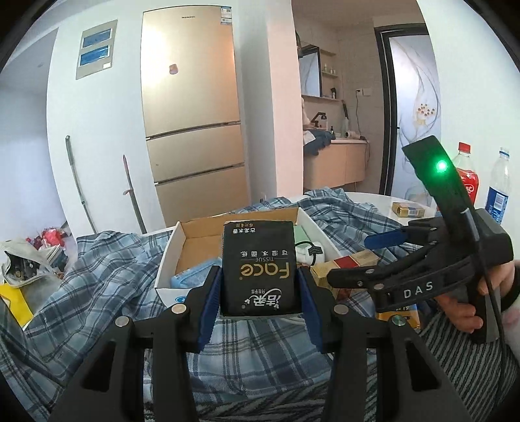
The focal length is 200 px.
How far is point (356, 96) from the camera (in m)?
1.68
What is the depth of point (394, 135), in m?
1.53
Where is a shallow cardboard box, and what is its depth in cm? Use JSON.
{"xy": [195, 241], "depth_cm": 36.9}
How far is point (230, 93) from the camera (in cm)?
92.9
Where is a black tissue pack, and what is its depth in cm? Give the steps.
Position in the image: (259, 254)
Edges: (222, 270), (296, 266)
Apparent size = √((296 - 222)² + (270 - 266)²) = 74 px
Real size ≈ 4.3 cm
Distance = focal length · real size / apparent size = 200 · 4.3 / 74 = 11.6 cm
